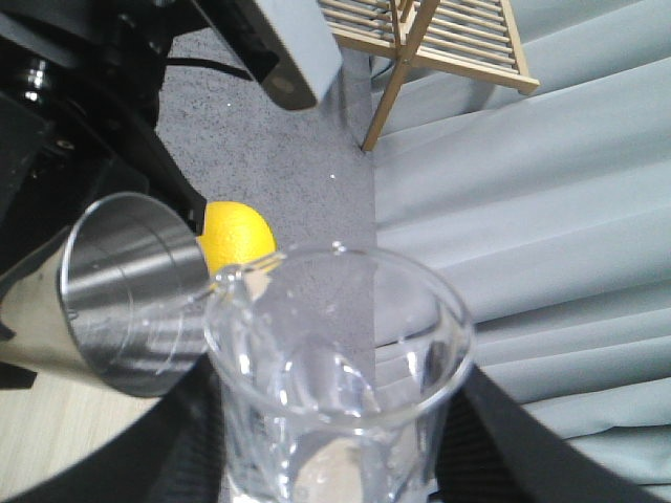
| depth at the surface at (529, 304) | 0.637 metres |
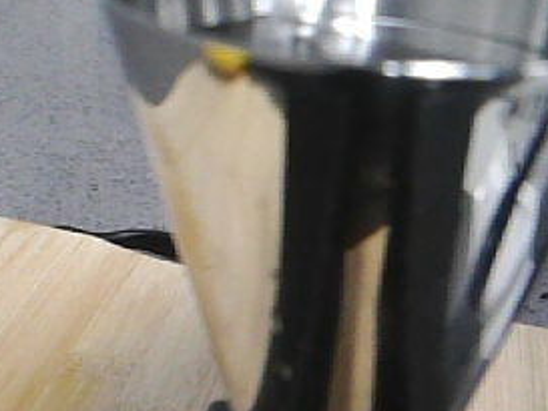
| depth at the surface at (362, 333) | 0.077 metres |
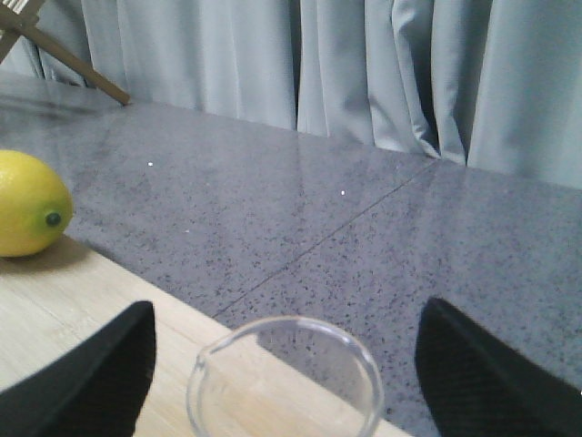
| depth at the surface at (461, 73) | 0.436 metres |
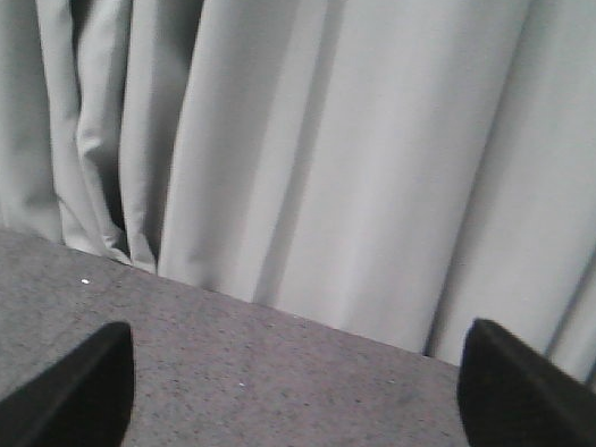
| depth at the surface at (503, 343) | 0.102 metres |
